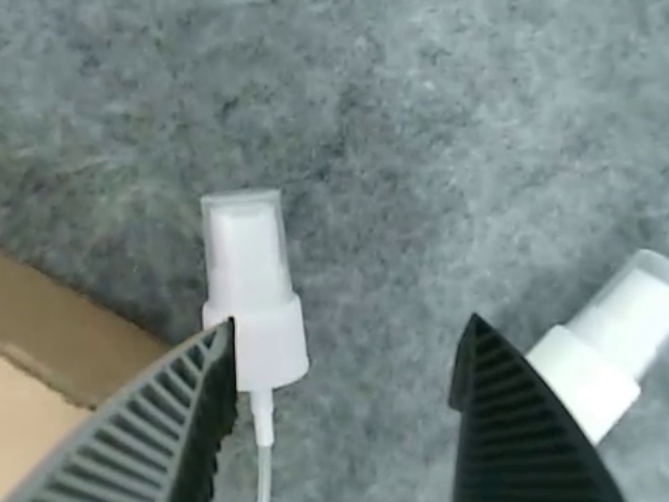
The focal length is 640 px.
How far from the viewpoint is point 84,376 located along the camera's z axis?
117mm

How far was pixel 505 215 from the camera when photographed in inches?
5.68

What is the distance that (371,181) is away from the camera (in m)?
0.14

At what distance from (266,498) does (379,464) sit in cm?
2.9

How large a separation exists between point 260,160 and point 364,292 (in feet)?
0.13

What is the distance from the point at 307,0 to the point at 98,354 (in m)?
0.09

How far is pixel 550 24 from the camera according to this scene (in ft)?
0.45

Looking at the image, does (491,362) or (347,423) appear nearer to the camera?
(491,362)

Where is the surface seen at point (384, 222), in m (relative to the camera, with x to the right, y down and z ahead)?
(0.011, -0.006, 0.145)

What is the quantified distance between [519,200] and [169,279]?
0.08m

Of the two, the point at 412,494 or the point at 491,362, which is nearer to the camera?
the point at 491,362

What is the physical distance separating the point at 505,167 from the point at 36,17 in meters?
0.11

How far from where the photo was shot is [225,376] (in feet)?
0.39

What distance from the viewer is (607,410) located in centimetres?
13.7

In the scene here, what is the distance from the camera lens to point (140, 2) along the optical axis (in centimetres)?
13.6

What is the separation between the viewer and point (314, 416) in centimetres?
15.5

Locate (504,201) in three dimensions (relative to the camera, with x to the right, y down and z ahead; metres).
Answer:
(0.037, -0.011, 0.144)

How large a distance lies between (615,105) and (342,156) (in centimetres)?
5.8

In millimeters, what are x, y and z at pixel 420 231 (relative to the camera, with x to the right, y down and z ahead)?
(19, -4, 145)

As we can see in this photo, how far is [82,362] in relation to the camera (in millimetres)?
122
